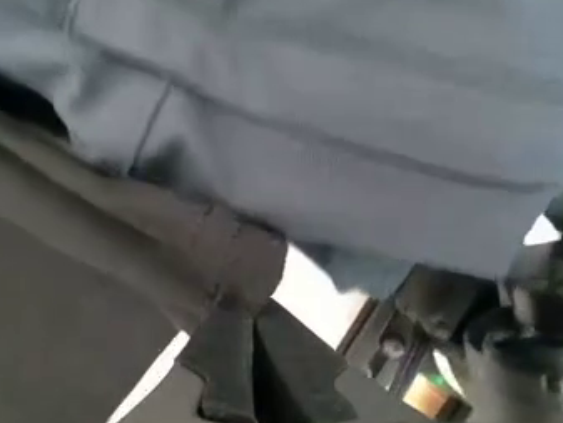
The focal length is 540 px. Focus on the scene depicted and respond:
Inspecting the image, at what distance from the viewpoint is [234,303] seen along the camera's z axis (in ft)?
0.327

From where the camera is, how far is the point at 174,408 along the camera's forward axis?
0.060 metres

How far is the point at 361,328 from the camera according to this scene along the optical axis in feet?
0.753

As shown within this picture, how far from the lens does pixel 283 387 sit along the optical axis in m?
0.073

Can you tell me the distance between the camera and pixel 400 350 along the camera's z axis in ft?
0.752
